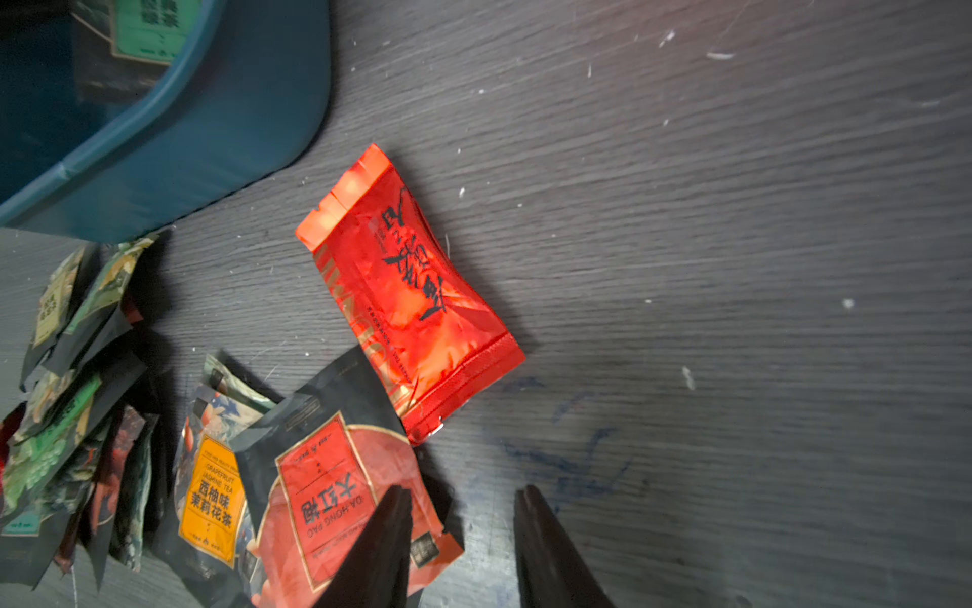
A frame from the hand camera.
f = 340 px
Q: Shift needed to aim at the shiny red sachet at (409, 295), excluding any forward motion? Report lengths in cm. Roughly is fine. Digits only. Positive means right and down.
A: [-2, -3]
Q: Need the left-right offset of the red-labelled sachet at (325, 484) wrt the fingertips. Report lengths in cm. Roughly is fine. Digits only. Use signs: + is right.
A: -6
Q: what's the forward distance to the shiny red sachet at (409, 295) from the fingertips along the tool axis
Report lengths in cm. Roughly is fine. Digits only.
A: 5
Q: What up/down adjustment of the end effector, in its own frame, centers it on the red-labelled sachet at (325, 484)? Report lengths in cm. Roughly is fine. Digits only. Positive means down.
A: 3
